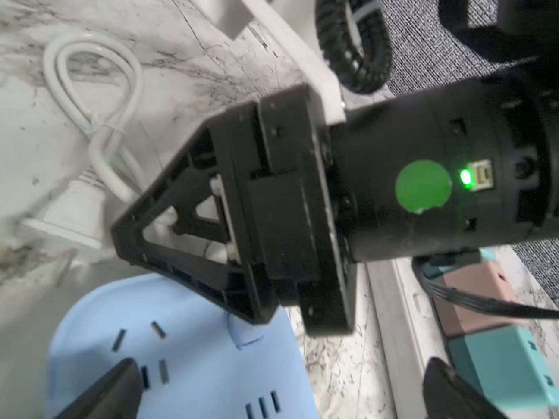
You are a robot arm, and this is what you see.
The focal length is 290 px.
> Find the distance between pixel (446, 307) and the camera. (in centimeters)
20.8cm
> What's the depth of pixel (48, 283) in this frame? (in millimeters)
118mm
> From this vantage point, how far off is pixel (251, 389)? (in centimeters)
11.7cm
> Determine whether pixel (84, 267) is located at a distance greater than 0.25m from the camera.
no
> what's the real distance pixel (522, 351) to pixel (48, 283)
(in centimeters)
24.6cm
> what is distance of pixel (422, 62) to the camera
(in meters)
0.539m
